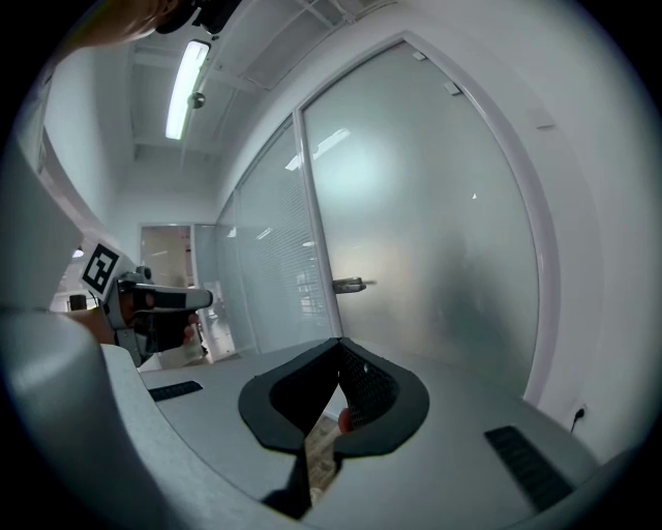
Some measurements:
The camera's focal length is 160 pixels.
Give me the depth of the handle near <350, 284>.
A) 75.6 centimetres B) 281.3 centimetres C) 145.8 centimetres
A) 75.6 centimetres
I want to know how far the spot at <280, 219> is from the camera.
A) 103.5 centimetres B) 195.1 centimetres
A) 103.5 centimetres
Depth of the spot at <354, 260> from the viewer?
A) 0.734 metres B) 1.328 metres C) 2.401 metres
A) 0.734 metres
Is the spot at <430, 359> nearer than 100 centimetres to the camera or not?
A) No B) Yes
B) Yes
